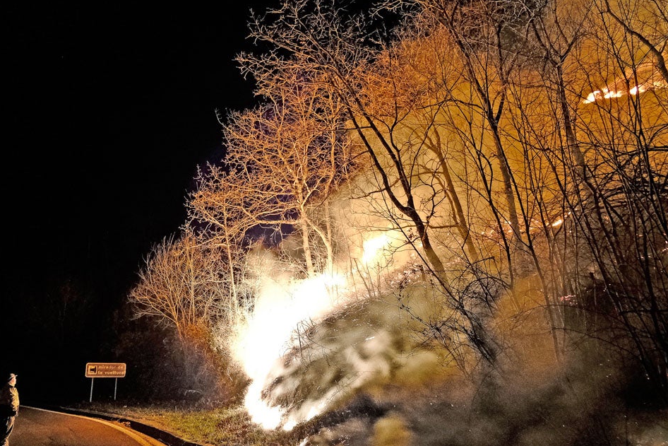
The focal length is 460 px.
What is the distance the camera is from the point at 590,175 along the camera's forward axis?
420 cm

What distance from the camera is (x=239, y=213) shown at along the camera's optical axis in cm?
1693

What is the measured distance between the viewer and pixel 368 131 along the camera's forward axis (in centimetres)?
1341

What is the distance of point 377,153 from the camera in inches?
513

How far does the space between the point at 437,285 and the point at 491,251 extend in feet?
5.09

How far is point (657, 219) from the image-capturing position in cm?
368

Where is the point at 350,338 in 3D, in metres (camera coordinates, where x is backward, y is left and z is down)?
(-9.81, -0.30, 2.44)

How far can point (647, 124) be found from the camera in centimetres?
612

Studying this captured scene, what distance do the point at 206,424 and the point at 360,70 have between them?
9.85m

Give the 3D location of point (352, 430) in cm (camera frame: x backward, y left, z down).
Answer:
(-665, -23, 296)

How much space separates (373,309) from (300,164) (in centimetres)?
672

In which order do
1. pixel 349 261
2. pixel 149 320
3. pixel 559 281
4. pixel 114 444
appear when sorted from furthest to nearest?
1. pixel 149 320
2. pixel 349 261
3. pixel 114 444
4. pixel 559 281

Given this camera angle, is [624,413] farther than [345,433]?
No

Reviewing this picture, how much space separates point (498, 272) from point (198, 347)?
1866cm

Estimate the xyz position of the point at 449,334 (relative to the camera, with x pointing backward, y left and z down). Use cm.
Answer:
(-632, -149, 148)

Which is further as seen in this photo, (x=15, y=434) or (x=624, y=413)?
(x=15, y=434)

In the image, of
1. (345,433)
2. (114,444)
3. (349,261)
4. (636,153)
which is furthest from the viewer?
(349,261)

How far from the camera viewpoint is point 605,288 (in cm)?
403

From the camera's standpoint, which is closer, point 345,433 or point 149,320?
point 345,433

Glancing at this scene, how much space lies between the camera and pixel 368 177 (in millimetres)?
15745

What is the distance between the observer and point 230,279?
19.3m

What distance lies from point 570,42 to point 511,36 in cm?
128

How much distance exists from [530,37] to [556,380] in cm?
379
